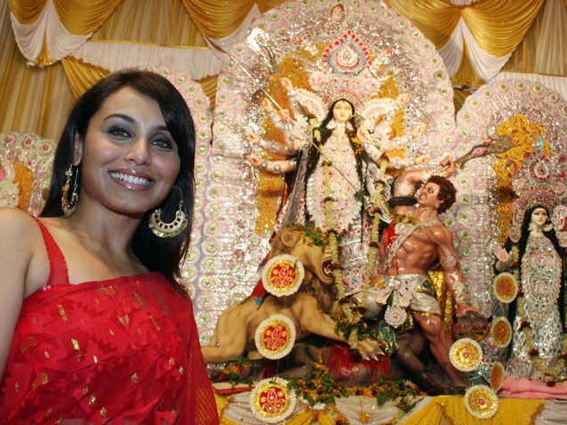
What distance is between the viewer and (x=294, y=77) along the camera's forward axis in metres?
4.98

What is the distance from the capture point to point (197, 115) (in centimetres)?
480

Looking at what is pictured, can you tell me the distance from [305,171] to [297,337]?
1.39 m

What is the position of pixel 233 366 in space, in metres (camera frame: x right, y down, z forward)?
(-0.33, 1.02, 3.87)

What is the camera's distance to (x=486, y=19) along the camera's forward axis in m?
5.49

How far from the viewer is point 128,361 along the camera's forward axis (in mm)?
1032

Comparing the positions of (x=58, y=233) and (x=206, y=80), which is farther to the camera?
(x=206, y=80)

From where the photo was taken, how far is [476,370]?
4254 millimetres

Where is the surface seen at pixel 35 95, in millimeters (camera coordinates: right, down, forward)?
(-2162, -1025, 5098)

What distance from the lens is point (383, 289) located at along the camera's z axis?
4.11 meters

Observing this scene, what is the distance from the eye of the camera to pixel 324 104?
4.92m

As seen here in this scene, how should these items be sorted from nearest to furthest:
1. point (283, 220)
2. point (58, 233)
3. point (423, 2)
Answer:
point (58, 233), point (283, 220), point (423, 2)

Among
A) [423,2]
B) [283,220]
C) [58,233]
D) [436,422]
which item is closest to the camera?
[58,233]

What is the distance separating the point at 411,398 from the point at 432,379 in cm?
28

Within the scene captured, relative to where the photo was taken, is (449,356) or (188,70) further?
(188,70)

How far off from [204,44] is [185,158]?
4.35 m

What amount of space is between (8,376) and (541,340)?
14.8 ft

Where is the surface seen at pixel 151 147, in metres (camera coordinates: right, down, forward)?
(-0.26, -0.13, 1.15)

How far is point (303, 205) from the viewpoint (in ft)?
15.1

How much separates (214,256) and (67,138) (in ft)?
11.3

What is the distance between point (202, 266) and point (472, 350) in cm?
207

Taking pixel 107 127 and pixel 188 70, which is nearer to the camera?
pixel 107 127

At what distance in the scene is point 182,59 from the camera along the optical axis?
524 centimetres
